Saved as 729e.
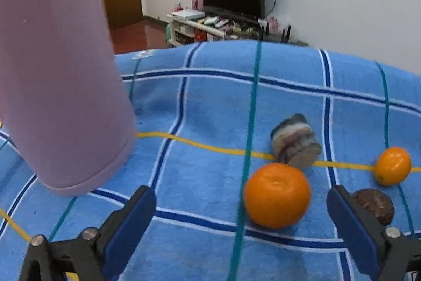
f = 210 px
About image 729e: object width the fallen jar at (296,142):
1.6 inches
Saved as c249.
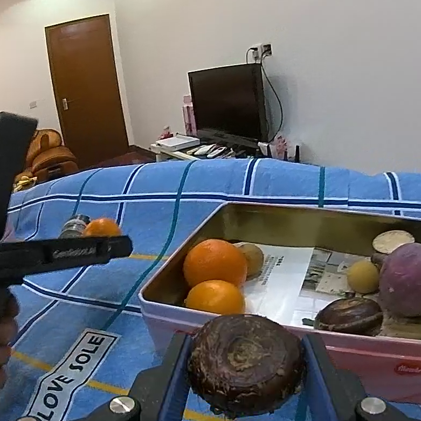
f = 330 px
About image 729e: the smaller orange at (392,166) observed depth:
6.2 inches
